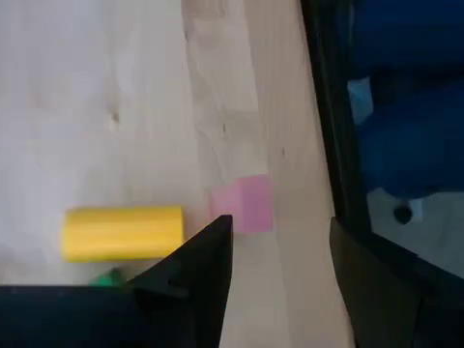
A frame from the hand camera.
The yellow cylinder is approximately 28 mm in width.
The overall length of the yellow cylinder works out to 60 mm.
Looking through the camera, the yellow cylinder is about 161 mm away.
